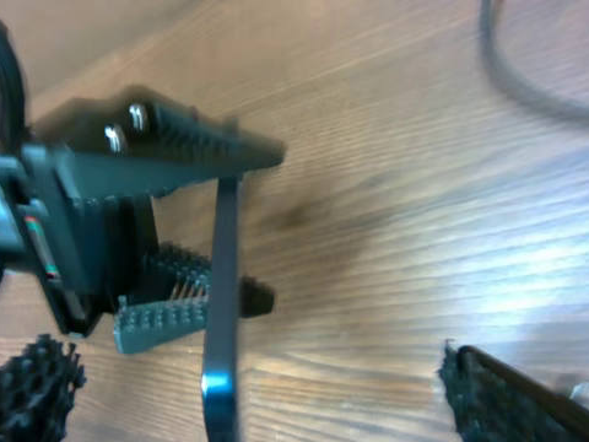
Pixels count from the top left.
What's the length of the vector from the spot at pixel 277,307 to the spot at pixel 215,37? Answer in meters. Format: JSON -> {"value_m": 0.291}
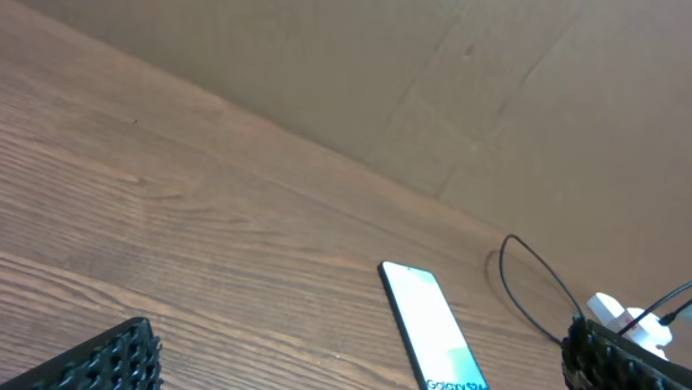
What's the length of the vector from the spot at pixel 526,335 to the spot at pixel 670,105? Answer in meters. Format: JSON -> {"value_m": 0.447}
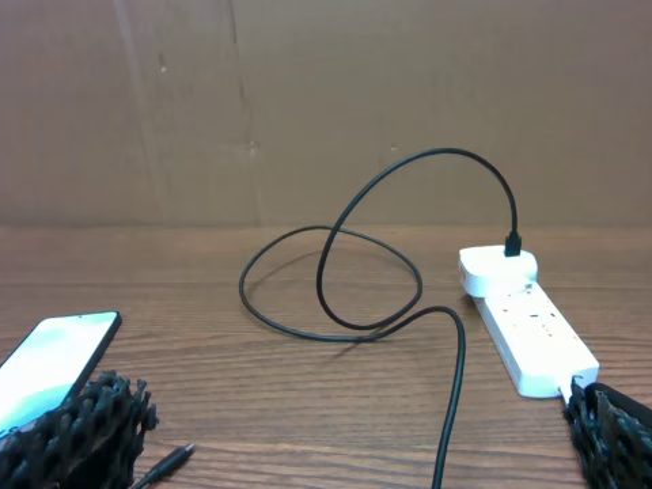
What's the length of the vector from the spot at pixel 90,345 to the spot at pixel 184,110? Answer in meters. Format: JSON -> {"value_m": 0.326}
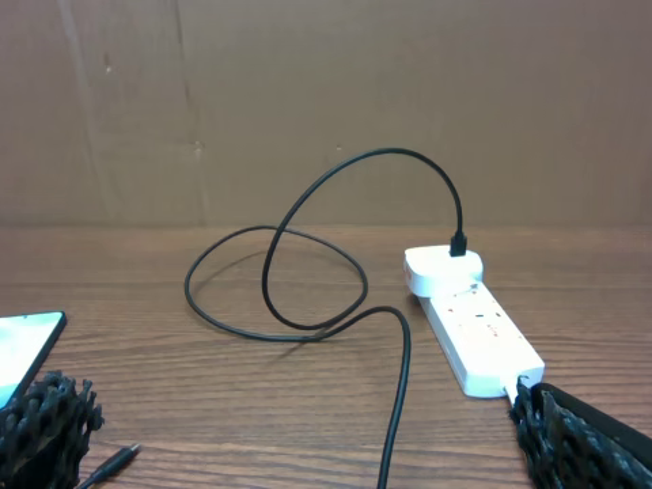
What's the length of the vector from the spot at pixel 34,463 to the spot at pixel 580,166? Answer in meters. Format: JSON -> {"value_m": 0.664}
